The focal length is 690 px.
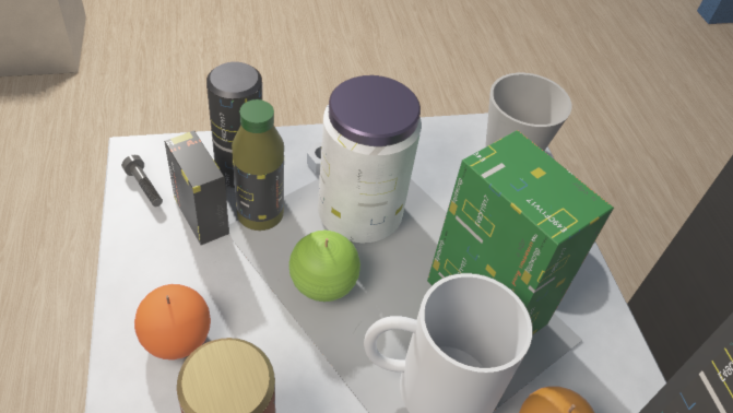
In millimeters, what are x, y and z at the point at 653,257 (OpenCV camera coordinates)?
(612, 108, 1520)

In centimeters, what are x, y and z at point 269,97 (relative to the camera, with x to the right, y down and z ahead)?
(-24.8, -27.7, 173.2)

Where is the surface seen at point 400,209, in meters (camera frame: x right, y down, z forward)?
(0.033, 0.003, 0.677)

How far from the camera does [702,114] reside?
1.842 m

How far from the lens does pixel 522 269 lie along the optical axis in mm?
542

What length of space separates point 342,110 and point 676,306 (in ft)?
2.720

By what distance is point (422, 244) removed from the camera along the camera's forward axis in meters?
0.701

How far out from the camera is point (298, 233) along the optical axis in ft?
2.277

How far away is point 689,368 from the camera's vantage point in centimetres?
35.8

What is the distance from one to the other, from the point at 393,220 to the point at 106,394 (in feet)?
0.999

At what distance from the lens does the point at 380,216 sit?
66.0 centimetres

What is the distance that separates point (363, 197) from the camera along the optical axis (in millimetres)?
633

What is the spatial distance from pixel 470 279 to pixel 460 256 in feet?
0.209

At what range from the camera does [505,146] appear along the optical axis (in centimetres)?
55.5

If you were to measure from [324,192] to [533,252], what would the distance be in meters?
0.221

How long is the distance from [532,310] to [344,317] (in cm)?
16.8

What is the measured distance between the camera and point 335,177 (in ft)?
2.064
